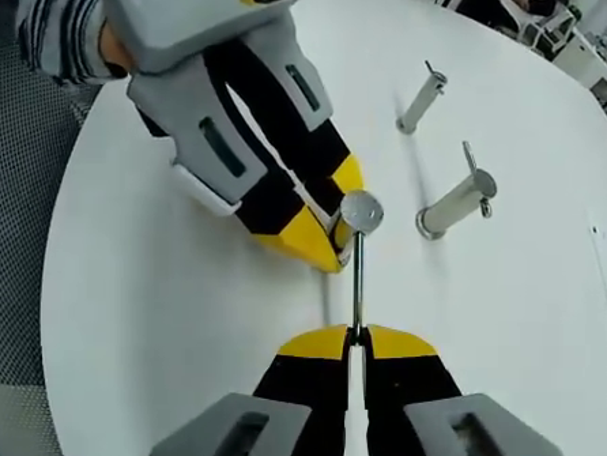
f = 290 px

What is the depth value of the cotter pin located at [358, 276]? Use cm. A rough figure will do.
13
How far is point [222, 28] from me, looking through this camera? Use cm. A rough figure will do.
8
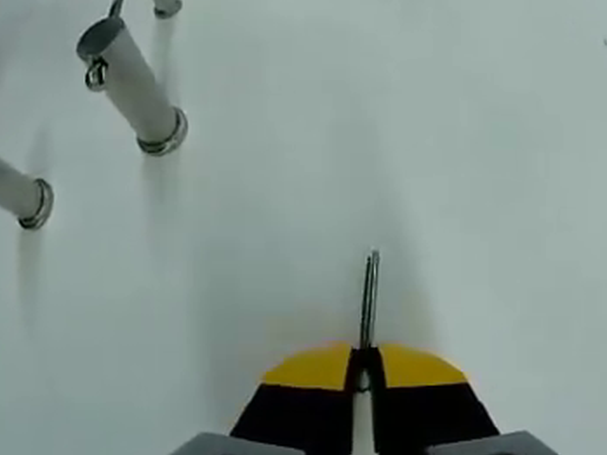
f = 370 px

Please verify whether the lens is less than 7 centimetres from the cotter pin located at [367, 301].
No
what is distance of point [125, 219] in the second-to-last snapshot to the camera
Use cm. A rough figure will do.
16
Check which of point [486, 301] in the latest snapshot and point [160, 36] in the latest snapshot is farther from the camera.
point [160, 36] in the latest snapshot
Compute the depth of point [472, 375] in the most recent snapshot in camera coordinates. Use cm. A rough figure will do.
12
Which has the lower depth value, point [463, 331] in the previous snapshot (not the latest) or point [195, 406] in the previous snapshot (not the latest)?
point [195, 406] in the previous snapshot (not the latest)
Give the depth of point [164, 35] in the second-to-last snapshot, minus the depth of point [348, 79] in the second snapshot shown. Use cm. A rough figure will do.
-10
